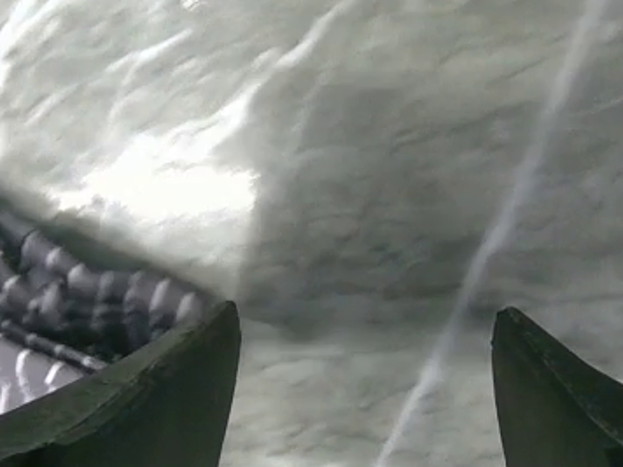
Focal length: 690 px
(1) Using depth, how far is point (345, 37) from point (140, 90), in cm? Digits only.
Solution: 4.3
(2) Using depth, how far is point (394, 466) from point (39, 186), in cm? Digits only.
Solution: 10.6
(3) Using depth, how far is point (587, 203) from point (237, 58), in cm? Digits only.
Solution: 7.5
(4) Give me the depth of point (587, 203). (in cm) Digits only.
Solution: 13.4
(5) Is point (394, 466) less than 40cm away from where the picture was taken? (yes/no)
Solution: Yes.
